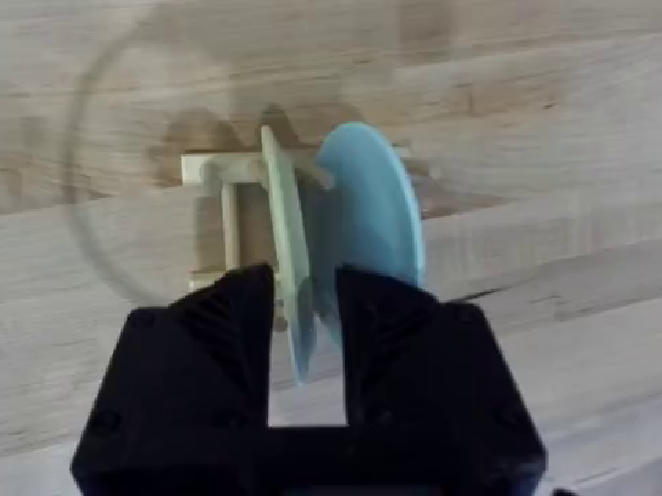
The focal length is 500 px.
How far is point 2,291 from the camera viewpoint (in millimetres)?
258

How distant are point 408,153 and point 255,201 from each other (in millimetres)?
95

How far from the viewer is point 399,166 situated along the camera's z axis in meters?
0.203

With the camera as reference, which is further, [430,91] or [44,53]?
[430,91]

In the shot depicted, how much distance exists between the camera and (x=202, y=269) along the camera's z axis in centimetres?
28.4

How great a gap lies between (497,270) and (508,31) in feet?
0.484

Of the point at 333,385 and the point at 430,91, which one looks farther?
the point at 333,385

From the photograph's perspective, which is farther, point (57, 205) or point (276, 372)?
point (276, 372)

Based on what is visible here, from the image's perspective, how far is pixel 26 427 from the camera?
27.9 centimetres

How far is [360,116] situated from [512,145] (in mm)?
101

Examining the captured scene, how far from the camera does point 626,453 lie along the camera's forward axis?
0.411 metres

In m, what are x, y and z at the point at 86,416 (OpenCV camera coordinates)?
(-0.142, 0.098, 0.286)

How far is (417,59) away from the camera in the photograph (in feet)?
0.951

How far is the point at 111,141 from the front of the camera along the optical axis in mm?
255

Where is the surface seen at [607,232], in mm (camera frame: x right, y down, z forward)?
(187, -11, 354)

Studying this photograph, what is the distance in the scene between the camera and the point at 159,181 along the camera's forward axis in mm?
267

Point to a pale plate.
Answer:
(284,236)

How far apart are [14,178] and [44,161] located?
0.056 ft
